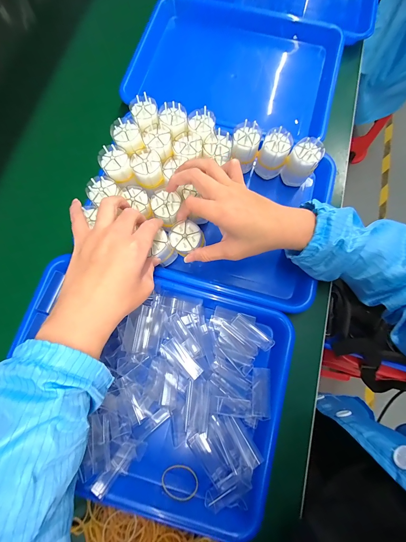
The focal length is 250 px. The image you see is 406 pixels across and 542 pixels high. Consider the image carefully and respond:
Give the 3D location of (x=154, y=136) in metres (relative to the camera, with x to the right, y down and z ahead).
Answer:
(-0.064, -0.179, 0.325)

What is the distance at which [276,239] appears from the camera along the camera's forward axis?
26.7 cm

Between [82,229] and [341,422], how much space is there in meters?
0.380

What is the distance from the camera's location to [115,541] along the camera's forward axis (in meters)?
0.259

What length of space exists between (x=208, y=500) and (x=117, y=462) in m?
0.112

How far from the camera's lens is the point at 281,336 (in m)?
0.311

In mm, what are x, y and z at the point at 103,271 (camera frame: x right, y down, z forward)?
(-84, 0, 206)

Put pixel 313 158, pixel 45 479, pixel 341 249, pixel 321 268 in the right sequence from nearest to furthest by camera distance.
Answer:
pixel 45 479 → pixel 341 249 → pixel 321 268 → pixel 313 158

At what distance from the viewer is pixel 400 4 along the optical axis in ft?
2.073

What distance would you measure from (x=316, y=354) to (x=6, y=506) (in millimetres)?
331

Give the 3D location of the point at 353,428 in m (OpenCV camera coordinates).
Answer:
(0.177, 0.185, 0.290)

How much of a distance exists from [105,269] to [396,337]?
35.2 cm

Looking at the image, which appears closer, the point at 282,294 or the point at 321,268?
the point at 321,268

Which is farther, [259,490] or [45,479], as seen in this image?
[259,490]

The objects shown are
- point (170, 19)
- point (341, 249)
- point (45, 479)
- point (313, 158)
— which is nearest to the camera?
point (45, 479)

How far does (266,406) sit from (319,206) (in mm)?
236

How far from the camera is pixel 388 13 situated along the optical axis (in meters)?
0.647

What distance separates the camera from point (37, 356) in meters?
0.178

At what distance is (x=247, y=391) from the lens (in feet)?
0.980

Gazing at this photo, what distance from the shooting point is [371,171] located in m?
1.194

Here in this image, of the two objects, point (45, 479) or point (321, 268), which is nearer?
point (45, 479)

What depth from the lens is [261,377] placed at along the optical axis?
0.301m

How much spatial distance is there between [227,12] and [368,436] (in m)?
0.686
